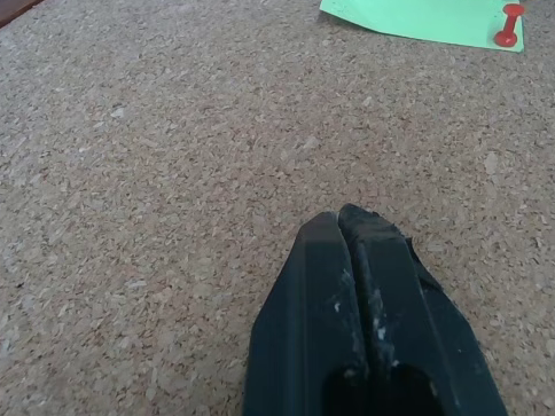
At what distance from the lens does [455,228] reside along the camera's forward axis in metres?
0.106

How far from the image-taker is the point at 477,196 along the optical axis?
11.2cm

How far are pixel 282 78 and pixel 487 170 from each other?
0.233 ft

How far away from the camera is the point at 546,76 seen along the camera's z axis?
0.459ft

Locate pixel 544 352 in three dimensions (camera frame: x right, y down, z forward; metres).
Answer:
(0.053, 0.029, 0.087)

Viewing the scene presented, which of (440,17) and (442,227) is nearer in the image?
(442,227)

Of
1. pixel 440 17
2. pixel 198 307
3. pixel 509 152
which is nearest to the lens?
pixel 198 307

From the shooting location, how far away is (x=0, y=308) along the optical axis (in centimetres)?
10.2

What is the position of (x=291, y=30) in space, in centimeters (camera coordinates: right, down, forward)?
(0.5, -6.7, 16.6)

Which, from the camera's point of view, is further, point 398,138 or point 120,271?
point 398,138

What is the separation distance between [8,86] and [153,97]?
5.3 centimetres

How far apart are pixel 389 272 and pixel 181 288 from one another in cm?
5.0

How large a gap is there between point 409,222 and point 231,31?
10.6 cm

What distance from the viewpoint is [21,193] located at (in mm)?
124

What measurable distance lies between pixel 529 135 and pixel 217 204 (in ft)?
0.295

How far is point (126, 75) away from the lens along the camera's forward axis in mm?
155

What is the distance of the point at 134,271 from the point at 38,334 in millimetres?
23

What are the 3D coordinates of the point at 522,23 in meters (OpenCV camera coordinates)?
(0.092, -0.070, 0.161)

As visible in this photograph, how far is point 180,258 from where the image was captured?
10.7cm

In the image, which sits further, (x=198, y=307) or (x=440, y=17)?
(x=440, y=17)

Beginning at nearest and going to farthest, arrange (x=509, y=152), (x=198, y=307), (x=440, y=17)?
(x=198, y=307) < (x=509, y=152) < (x=440, y=17)

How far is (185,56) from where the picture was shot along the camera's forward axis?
160mm

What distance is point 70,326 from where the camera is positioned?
99mm
